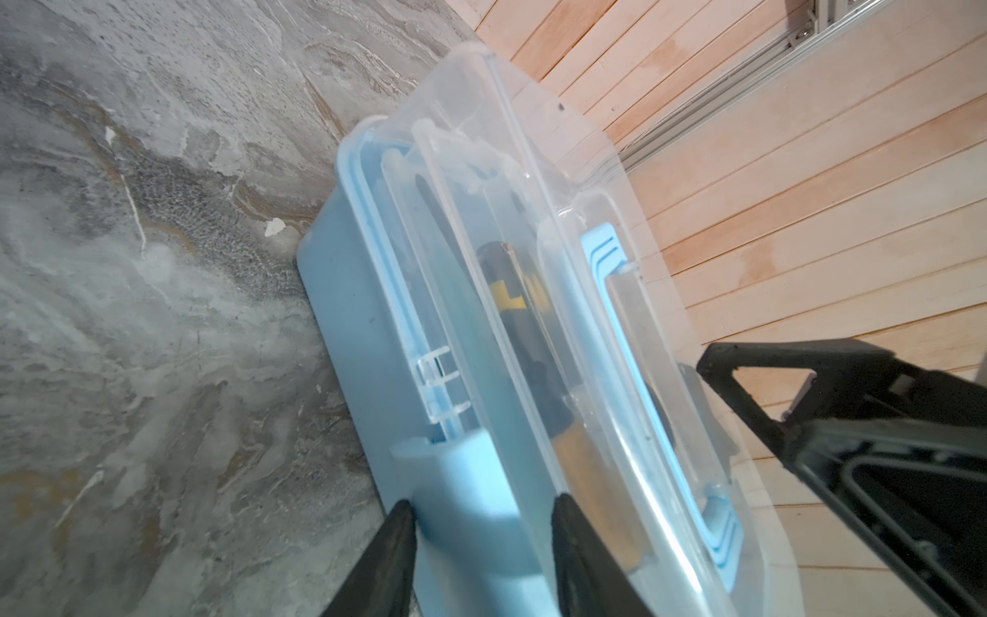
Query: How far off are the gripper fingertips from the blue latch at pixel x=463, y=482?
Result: 0.014 m.
